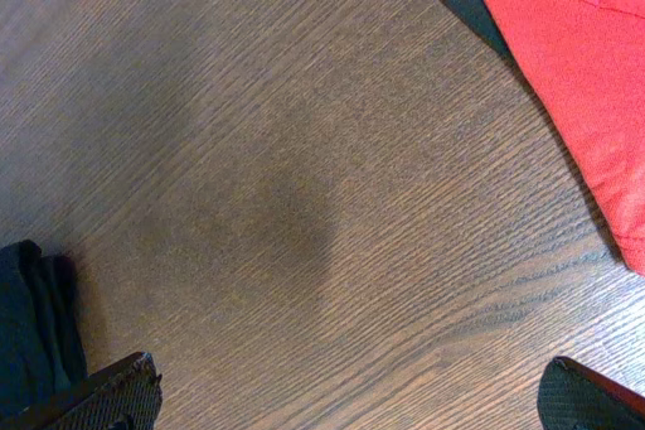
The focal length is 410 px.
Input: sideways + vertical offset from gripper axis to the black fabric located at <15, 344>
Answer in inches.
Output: 8.5 inches to the left, 4.2 inches down.
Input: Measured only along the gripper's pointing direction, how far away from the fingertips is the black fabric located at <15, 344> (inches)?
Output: 5.2 inches.
